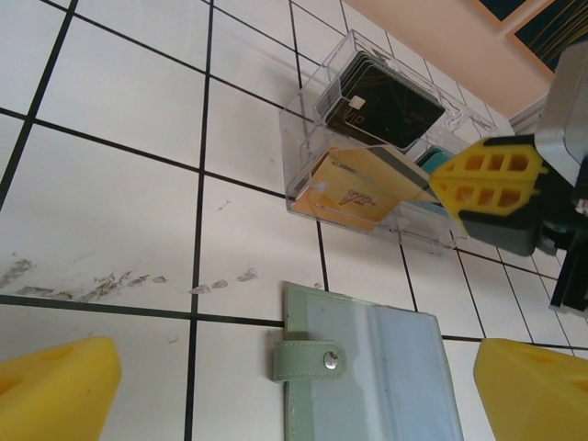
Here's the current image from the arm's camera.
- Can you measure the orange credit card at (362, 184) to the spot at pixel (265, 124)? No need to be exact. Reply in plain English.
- It comes to 100 mm.
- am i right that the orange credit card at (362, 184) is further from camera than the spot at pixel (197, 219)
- Yep.
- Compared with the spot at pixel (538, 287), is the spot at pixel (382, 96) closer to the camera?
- Yep.
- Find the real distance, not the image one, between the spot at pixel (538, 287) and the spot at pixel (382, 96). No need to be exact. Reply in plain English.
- They're about 391 mm apart.
